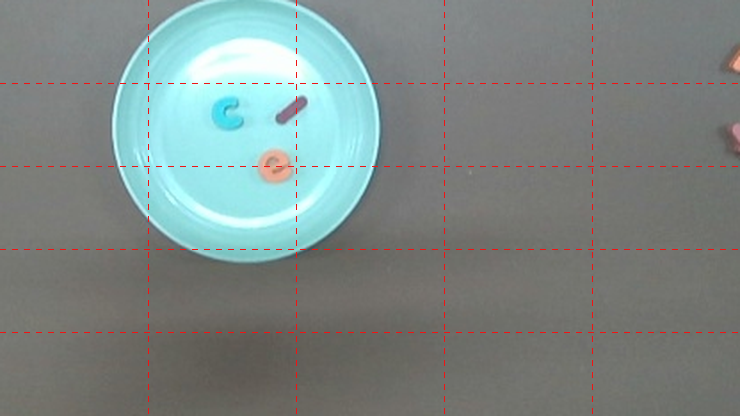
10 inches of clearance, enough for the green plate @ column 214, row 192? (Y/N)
Y.
